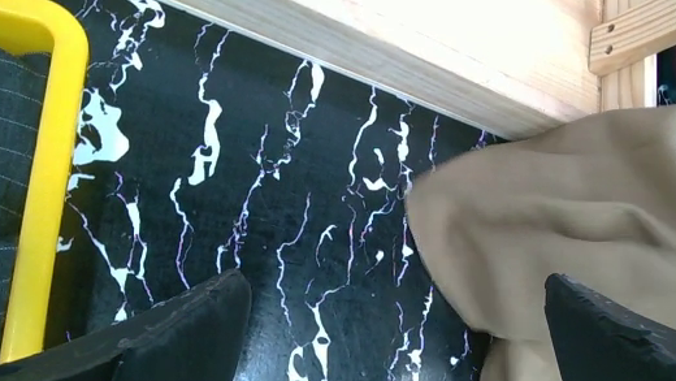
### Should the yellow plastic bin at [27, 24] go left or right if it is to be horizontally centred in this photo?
right

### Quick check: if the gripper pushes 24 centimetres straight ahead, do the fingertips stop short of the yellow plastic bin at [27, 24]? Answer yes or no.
no

